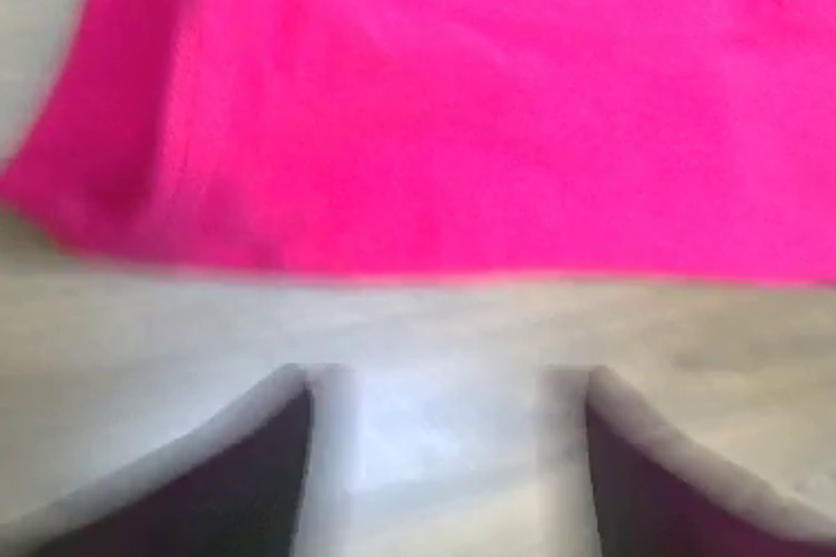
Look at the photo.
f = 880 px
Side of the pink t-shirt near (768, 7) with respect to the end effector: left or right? From what I can see, right.
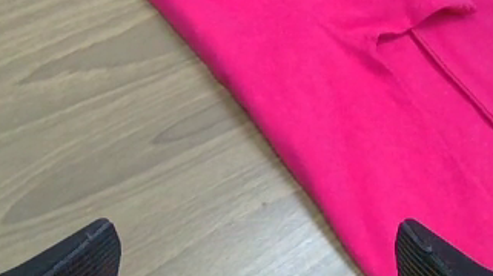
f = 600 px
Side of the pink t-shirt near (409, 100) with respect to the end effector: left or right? From what I can see, right.
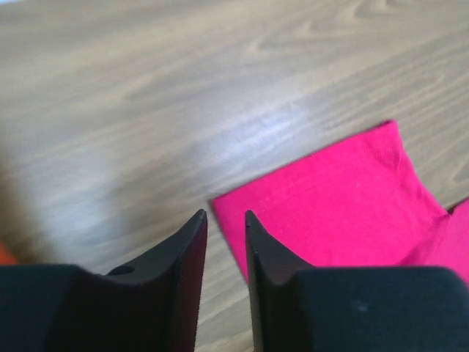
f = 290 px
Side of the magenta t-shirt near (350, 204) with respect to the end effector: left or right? From what I can see, right.
